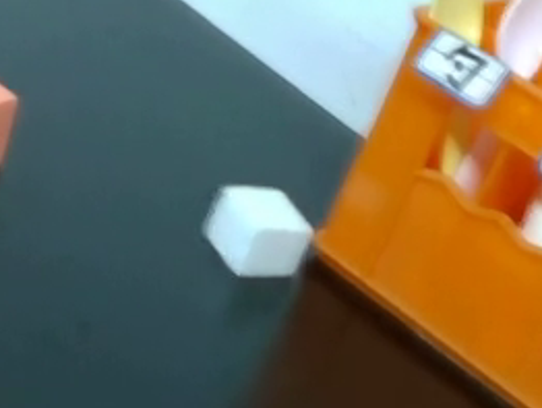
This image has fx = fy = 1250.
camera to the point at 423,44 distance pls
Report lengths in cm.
It's 56.2 cm away.
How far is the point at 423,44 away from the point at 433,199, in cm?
About 6.9 cm.
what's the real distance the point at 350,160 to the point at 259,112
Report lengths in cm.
6.0 cm or so.
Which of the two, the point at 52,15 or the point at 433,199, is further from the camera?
The point at 52,15 is deeper.
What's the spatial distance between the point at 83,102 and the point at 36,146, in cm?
roughly 6.3 cm
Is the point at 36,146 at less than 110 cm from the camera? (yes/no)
Yes
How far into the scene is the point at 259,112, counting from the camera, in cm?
It's roughly 73.7 cm from the lens.
